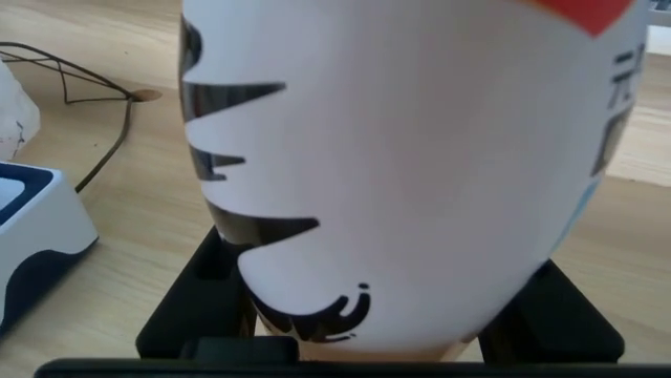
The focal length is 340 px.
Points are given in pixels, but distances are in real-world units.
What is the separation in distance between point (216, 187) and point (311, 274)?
0.93 inches

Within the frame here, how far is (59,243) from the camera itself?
24.6 cm

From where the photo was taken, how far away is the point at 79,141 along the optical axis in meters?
0.410

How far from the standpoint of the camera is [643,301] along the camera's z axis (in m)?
0.263

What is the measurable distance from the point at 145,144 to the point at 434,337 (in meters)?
0.431

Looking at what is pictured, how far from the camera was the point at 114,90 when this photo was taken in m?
0.525

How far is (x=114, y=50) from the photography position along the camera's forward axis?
0.534m

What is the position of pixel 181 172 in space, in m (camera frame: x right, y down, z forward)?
(-0.165, -0.017, 0.370)

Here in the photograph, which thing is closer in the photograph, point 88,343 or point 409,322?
point 409,322

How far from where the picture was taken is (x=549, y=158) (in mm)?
53

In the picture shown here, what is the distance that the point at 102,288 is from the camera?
252mm

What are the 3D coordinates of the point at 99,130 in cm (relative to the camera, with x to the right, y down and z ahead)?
(-29.9, -7.4, 43.2)

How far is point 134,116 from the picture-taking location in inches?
18.36

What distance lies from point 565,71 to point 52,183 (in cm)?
29.8

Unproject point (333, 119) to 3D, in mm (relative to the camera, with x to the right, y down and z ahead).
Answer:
(0, -10, 49)

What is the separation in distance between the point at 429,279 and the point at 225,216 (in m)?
0.040

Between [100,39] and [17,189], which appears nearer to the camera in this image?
[17,189]

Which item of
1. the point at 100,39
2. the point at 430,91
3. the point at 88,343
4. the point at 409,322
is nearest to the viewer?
the point at 430,91

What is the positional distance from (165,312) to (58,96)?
0.588 m

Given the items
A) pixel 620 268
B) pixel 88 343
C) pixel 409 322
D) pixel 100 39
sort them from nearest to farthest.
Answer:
pixel 409 322
pixel 88 343
pixel 620 268
pixel 100 39

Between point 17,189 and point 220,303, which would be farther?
point 17,189

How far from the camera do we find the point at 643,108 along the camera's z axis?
339mm

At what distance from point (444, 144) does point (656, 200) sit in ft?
1.482
